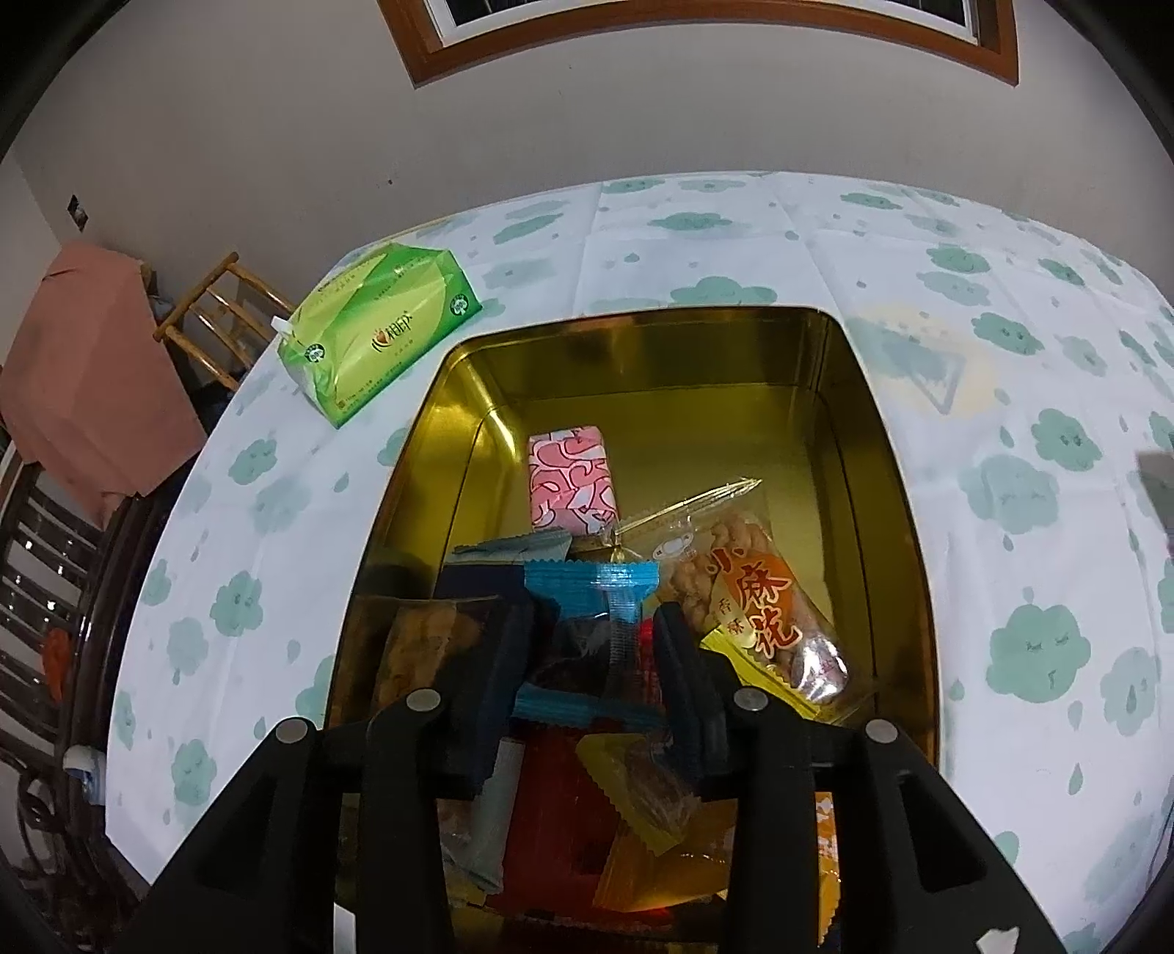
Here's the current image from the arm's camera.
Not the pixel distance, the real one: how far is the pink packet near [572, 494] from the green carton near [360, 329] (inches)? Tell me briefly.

Estimated: 8 in.

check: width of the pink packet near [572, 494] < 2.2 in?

Yes

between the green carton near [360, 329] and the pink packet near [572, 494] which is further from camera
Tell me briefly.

My answer is the green carton.

